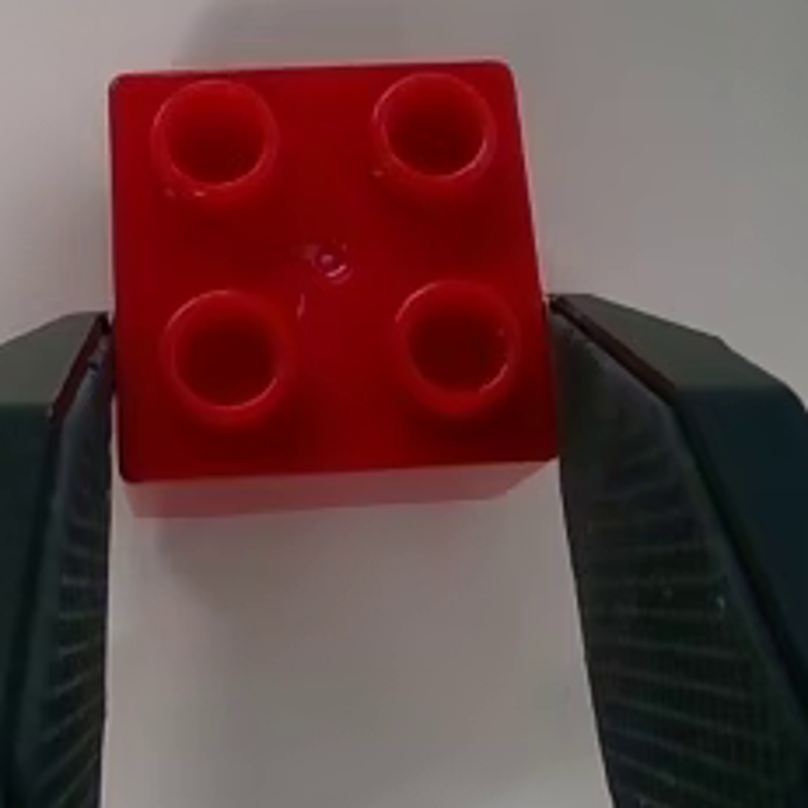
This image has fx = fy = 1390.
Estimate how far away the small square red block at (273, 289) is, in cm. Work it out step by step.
Actual span ≈ 2.9 cm
Edges: (117, 296), (540, 279)
Span in pixels = sqrt((540 - 117)^2 + (296 - 279)^2) = 423 px
Distance from the camera = focal length * actual span / span in pixels = 1390 * 2.9 / 423 = 9.5 cm
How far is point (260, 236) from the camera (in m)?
0.10
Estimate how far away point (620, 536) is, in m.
0.08
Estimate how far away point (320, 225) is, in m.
0.10
